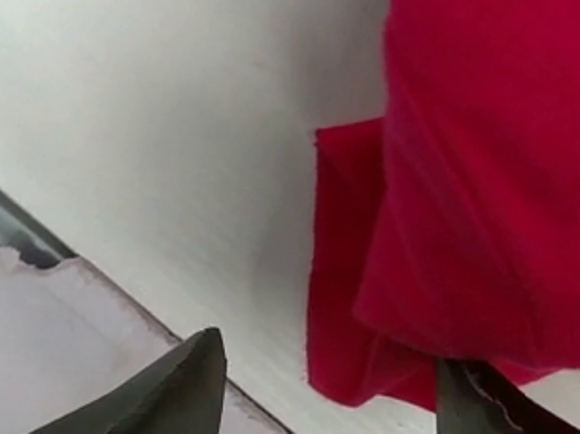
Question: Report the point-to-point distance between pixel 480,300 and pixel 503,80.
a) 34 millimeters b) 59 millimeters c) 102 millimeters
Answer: a

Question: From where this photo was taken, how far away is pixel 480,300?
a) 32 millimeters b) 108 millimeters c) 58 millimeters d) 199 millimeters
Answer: b

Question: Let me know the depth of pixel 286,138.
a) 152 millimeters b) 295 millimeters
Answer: a

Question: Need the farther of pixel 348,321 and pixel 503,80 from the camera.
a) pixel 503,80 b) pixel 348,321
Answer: b

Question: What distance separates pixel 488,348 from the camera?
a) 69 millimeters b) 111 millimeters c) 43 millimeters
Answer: b

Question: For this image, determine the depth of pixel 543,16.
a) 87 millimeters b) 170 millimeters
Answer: a

